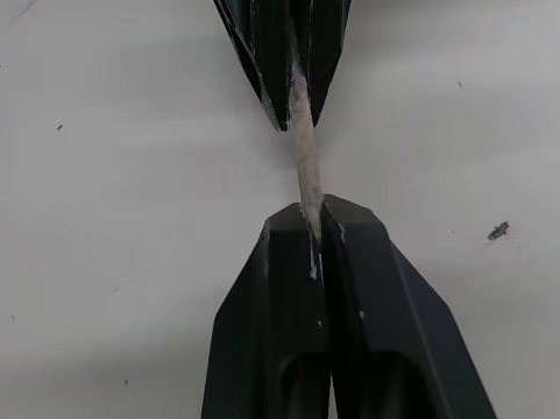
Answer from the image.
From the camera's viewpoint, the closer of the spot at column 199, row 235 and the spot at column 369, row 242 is the spot at column 369, row 242.
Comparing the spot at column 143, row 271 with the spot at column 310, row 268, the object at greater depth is the spot at column 143, row 271.
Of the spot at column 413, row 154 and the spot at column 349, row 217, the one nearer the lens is the spot at column 349, row 217.
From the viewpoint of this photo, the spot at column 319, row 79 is 98mm away.
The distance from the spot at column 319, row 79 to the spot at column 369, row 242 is 43mm.
